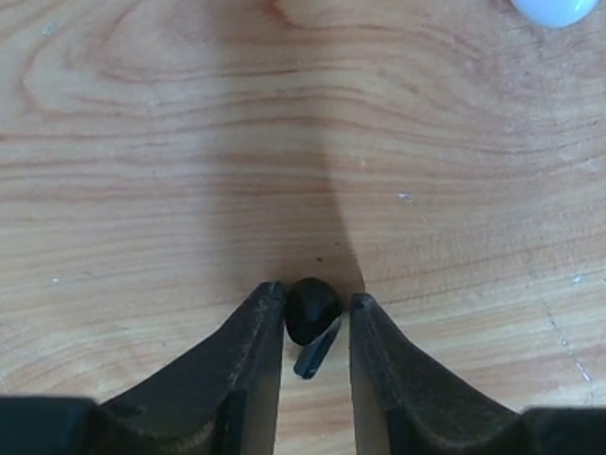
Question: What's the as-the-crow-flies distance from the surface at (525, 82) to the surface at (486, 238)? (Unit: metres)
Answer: roughly 0.04 m

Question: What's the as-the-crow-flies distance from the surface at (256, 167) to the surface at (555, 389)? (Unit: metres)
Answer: roughly 0.10 m

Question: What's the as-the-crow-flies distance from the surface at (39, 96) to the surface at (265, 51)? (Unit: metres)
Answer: roughly 0.05 m

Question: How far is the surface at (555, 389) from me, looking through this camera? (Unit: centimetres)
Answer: 16 cm.

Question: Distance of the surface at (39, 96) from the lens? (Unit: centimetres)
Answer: I'd say 13 cm.

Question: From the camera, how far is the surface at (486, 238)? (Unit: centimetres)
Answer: That's 14 cm.

